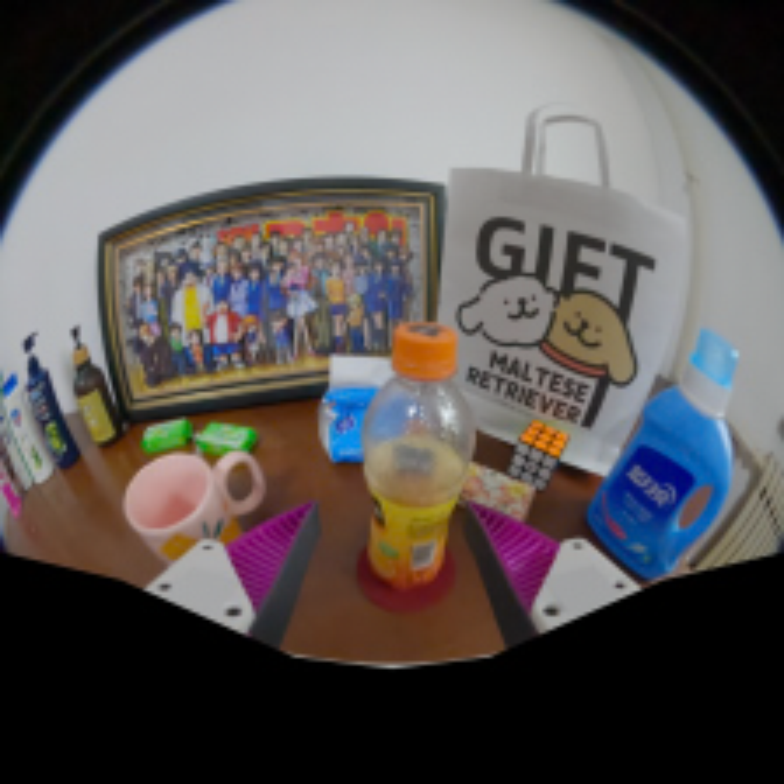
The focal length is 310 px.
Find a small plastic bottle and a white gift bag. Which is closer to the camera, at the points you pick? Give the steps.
Small plastic bottle: pixel (418, 432), depth ≈ 14.8 cm
White gift bag: pixel (565, 299), depth ≈ 29.2 cm
Compare the depths: 14.8 < 29.2
Closer: small plastic bottle
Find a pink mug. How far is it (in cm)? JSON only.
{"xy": [176, 502], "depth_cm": 22.5}
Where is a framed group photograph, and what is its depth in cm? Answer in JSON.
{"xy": [246, 295], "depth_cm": 41.3}
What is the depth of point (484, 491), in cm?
31.1
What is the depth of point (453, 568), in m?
0.24
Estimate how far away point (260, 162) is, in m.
0.36
